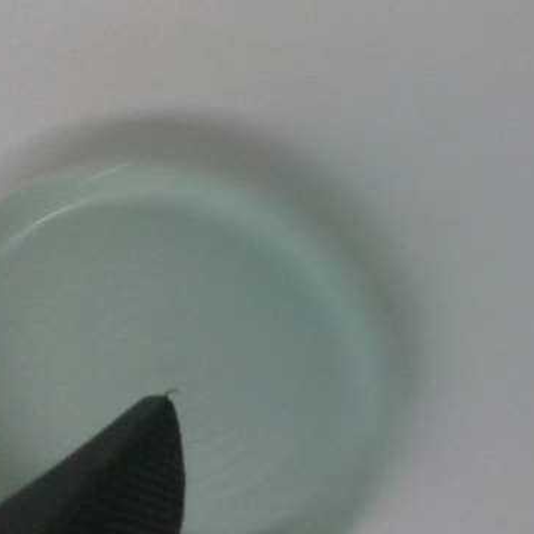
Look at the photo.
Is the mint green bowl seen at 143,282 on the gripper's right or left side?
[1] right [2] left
2
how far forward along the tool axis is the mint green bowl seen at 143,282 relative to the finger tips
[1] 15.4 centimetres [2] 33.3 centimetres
1
